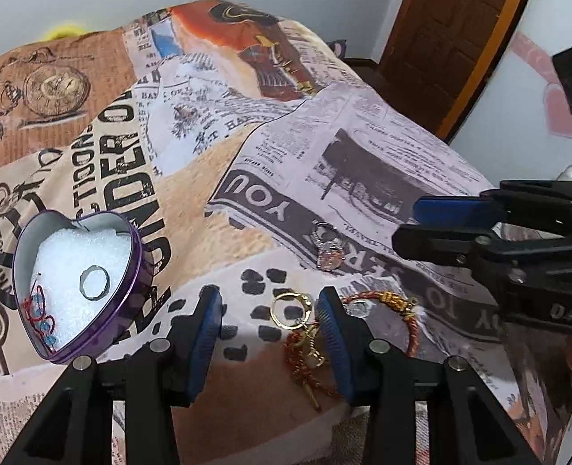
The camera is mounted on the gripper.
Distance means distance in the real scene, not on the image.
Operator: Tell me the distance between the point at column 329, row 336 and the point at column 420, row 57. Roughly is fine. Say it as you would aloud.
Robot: two hundred one centimetres
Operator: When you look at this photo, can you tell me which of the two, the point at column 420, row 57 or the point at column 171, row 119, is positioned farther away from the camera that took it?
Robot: the point at column 420, row 57
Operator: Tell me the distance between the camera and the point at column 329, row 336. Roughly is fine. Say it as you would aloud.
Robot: ten centimetres
